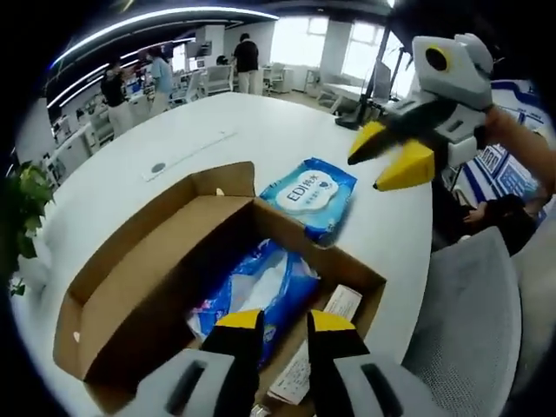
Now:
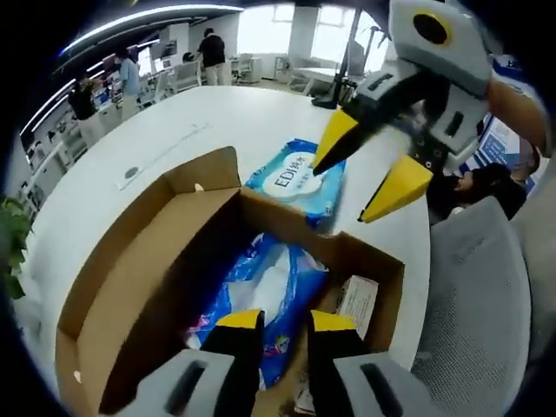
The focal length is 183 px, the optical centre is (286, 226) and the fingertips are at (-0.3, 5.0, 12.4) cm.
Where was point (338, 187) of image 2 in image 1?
[344, 207]
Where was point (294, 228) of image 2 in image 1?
[296, 239]
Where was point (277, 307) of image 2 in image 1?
[270, 301]
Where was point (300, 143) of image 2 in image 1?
[315, 162]
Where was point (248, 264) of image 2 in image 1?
[252, 263]
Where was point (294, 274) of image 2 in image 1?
[288, 275]
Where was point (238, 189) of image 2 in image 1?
[252, 199]
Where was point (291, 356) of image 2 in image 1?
[277, 347]
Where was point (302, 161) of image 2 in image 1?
[315, 179]
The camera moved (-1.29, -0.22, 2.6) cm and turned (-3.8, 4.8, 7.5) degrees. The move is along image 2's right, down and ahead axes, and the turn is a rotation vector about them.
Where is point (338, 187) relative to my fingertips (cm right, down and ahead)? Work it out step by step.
In image 1: (344, 207)
Lens distortion: small
Without the rotation = (344, 207) rotated by (3.8, -4.8, -7.5) degrees = (324, 189)
Parallax in x = 324 - 338 = -14 px
Pixels from centre = 324 - 286 = 38 px
Depth = (focal length * move right - pixels from centre * move ahead) / parallax = (183 * (-1.29) - 38 * 2.6) / (-14) = (-236.07 - 98.8) / (-14) = -334.87 / (-14) = 23.9 cm
Right of the camera: about 7.0 cm
Down from the camera: about -5.3 cm
Offset = (right, down, depth) - fingertips = (7.0, -5.3, 23.9) - (-0.3, 5.0, 12.4) = (7.3, -10.3, 11.5) cm
Is that point where the fingertips would close? no
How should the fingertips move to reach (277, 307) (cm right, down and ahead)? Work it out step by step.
In image 1: (270, 301)
Lens distortion: small
Without the rotation = (270, 301) rotated by (3.8, -4.8, -7.5) degrees = (264, 290)
Parallax in y = 290 - 307 = -17 px
Pixels from centre = 290 - 226 = 64 px
Depth = (focal length * move down - pixels from centre * move ahead) / parallax = (183 * (-0.22) - 64 * 2.6) / (-17) = (-40.26 - 166.4) / (-17) = -206.66 / (-17) = 12.2 cm
Right of the camera: about -0.7 cm
Down from the camera: about 5.8 cm
Offset = (right, down, depth) - fingertips = (-0.7, 5.8, 12.2) - (-0.3, 5.0, 12.4) = (-0.4, 0.8, -0.2) cm
Is that point where the fingertips would close? yes
